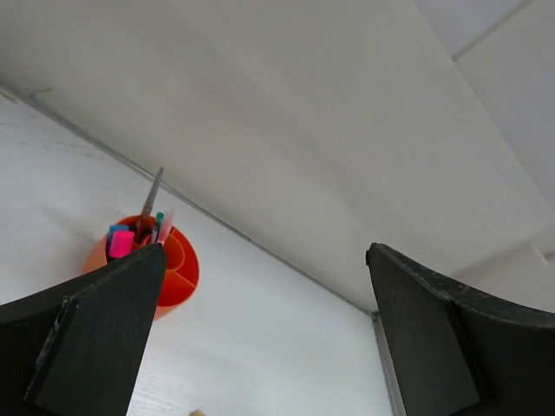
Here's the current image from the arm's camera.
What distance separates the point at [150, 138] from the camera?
65.6cm
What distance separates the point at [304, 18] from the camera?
50.8cm
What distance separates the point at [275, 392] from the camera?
62.8cm
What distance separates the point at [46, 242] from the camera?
47.4cm
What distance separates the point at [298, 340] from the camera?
75.3cm
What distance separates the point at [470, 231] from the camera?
82.0cm
